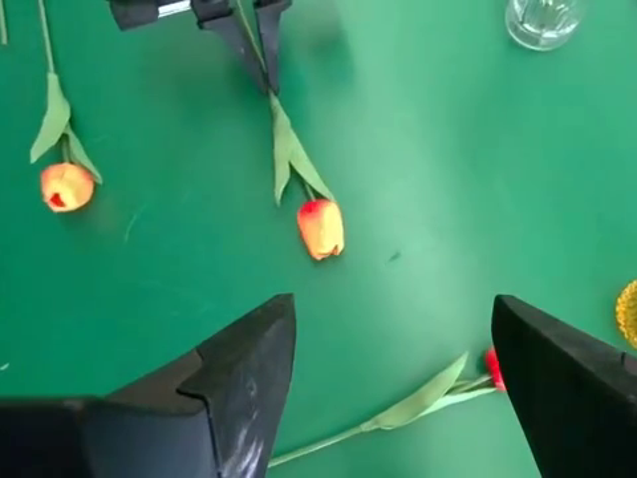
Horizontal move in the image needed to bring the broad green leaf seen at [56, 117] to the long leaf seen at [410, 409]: right.
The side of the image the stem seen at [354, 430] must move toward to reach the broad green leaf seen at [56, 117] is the left.
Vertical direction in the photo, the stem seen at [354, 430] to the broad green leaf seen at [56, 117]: up.
